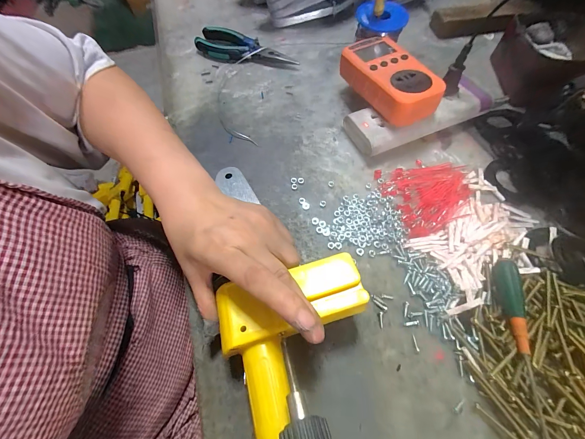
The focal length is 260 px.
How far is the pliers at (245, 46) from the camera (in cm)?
39.0
